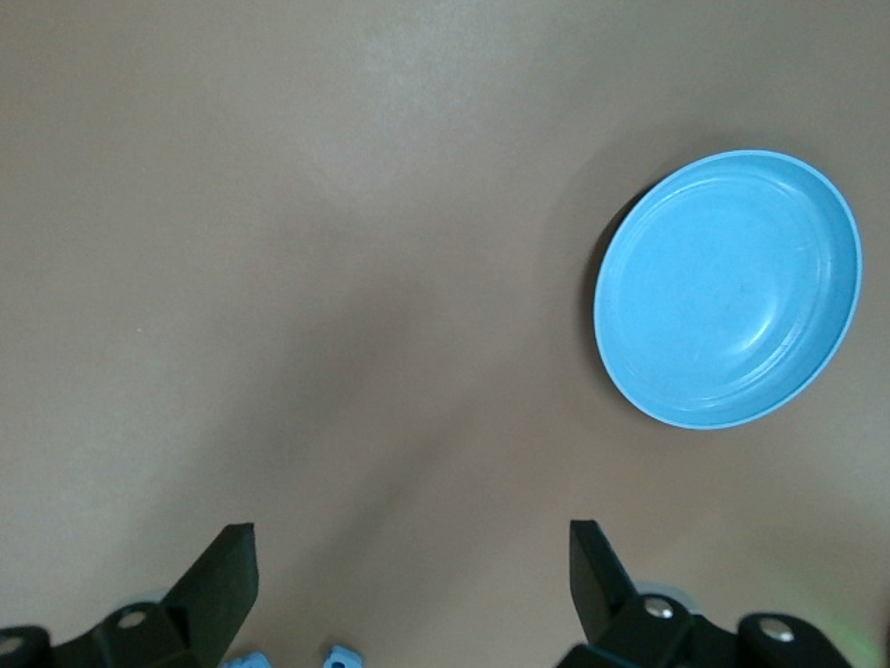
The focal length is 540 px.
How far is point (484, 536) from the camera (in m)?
0.43
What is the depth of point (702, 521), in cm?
45.3
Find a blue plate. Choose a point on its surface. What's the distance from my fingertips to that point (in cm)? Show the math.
Where the fingertips would meet: at (412, 532), depth ≈ 16.4 cm
Blue plate: at (727, 285), depth ≈ 39.1 cm
Forward = object depth - fingertip depth = 39.1 - 16.4 = 22.7 cm
Right of the fingertips ≈ 21.6 cm
Down from the fingertips ≈ -9.7 cm
Total distance = √(forward² + right² + down²) = √(22.7² + 21.6² + (-9.7)²) = 32.8 cm
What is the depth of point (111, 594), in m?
0.41
